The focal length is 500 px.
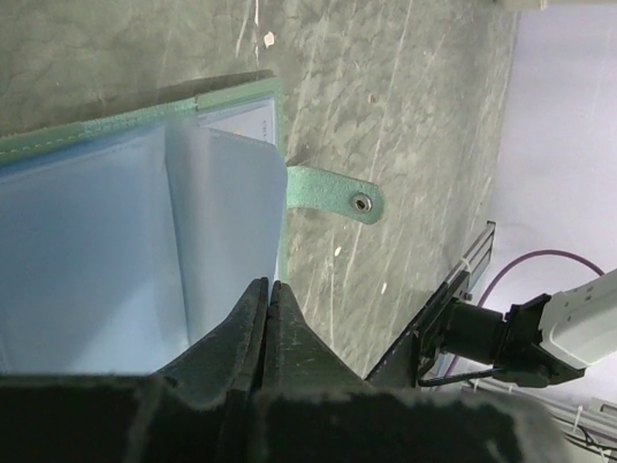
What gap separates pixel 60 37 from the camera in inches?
5.05

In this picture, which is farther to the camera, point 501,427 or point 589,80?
point 589,80

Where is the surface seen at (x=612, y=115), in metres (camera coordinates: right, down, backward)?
(0.420, -0.160, -0.694)

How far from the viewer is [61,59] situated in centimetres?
13.0

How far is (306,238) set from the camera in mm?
270

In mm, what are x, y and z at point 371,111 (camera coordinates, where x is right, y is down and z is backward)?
(39, -75, -310)

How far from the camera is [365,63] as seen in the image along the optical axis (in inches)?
11.33

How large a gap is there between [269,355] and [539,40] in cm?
76.7

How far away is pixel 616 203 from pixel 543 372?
34.9 centimetres

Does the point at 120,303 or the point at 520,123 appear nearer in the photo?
the point at 120,303

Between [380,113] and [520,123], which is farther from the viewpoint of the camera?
[520,123]

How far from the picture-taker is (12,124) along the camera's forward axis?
12.2 centimetres

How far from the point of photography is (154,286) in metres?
0.177

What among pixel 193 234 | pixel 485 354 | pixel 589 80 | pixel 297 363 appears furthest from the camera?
pixel 589 80

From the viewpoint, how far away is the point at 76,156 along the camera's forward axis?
0.139m

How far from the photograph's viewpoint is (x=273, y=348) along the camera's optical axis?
0.303 feet

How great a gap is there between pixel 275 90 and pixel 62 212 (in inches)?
4.36

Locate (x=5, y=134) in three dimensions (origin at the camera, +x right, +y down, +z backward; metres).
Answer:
(-0.076, -0.024, -0.121)

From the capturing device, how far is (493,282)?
847mm

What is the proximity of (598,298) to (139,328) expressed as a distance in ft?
1.366

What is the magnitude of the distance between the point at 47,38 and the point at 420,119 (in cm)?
31.4

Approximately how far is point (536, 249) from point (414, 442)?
84.9 centimetres

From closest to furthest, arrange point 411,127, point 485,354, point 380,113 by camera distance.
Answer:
1. point 380,113
2. point 411,127
3. point 485,354
